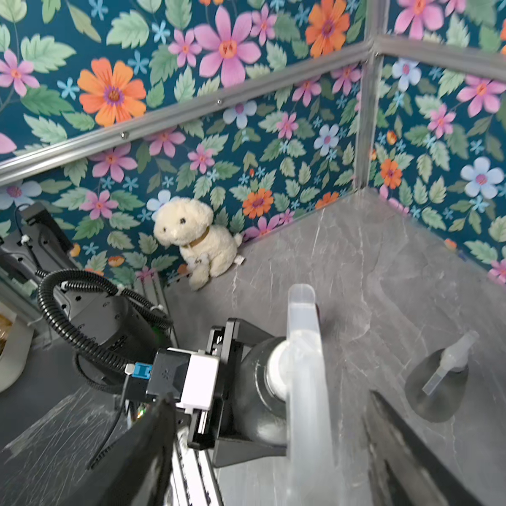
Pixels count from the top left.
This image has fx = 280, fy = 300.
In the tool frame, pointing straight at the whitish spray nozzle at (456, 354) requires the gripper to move down.
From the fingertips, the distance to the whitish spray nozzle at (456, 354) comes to 0.39 m.
